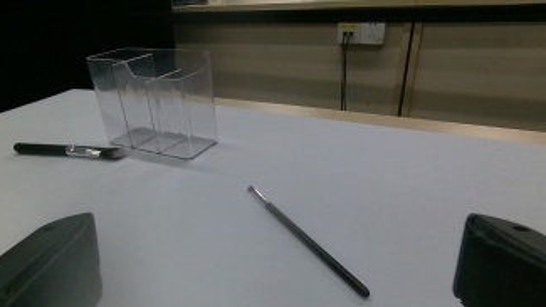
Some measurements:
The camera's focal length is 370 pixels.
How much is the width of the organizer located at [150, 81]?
About 12.9 cm.
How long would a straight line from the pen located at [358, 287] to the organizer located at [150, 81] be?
About 26.9 cm, straight-line.
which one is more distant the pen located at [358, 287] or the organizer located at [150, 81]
Farther: the organizer
